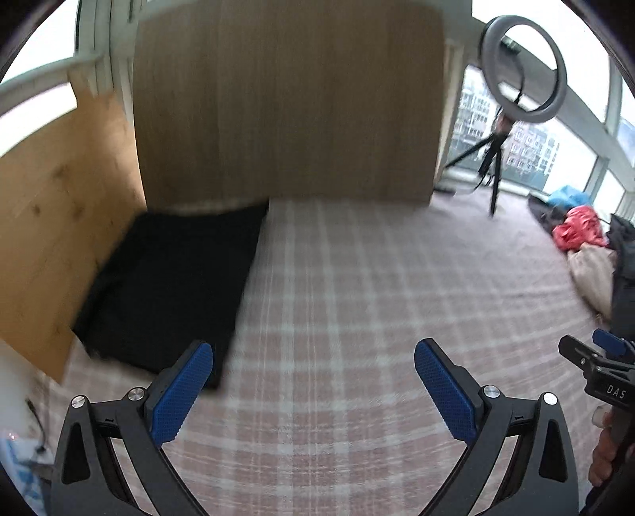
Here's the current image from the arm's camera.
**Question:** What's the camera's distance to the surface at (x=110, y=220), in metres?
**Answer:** approximately 0.288 metres

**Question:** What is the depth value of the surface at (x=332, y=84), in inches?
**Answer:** approximately 12.1 inches

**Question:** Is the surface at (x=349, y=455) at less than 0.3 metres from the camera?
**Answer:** yes

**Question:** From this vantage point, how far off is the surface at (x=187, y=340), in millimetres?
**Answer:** approximately 216 millimetres

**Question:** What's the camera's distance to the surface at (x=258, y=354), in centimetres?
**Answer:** approximately 22.4 centimetres

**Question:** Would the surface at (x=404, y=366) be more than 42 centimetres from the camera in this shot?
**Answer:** no

